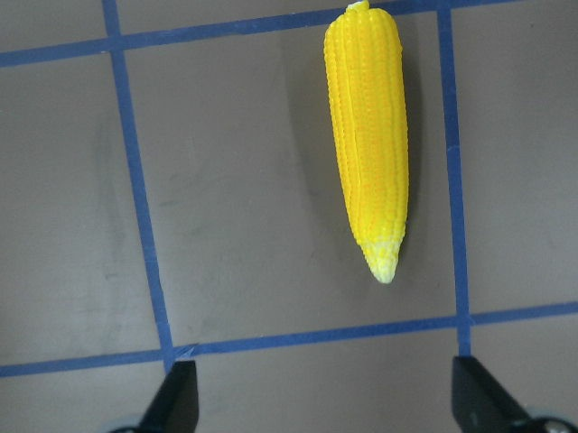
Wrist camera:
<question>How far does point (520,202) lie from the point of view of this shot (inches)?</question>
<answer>roughly 12.6 in</answer>
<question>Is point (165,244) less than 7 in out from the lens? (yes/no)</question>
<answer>no</answer>
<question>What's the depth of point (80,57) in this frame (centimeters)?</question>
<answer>roughly 30.1 cm</answer>
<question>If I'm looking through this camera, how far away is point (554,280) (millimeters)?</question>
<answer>roughly 329 mm</answer>
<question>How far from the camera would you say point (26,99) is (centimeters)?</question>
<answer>roughly 30.6 cm</answer>
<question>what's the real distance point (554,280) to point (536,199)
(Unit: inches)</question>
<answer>roughly 2.7 in</answer>
